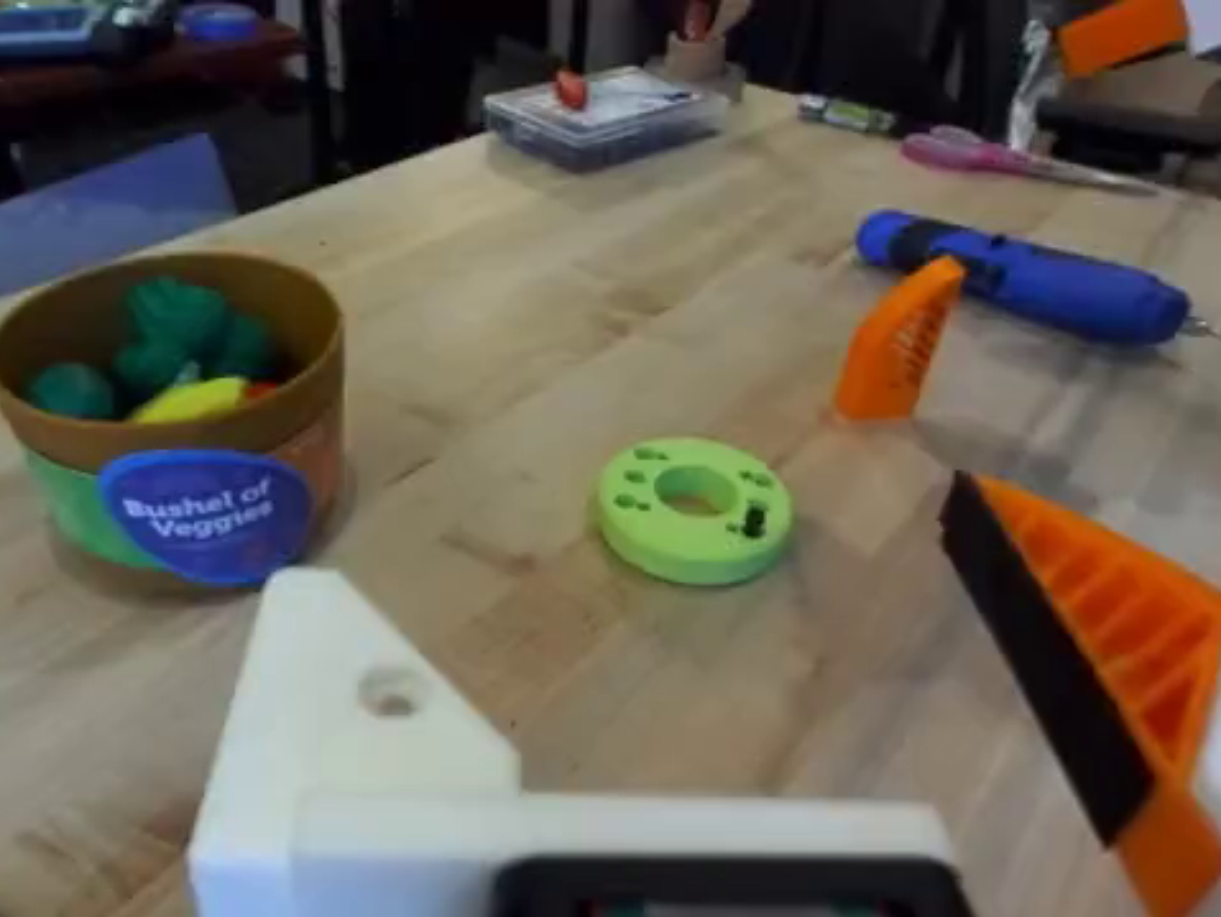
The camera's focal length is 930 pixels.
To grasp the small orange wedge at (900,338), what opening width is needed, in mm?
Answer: 42 millimetres or so.
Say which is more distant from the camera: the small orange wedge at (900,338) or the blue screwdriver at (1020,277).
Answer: The blue screwdriver is farther.
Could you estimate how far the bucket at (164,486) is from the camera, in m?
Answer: Estimated at 0.334 metres.
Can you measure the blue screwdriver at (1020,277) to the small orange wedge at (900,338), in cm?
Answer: Estimated: 17.7 centimetres.
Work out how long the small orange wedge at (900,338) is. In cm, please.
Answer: Around 8.7 centimetres long.
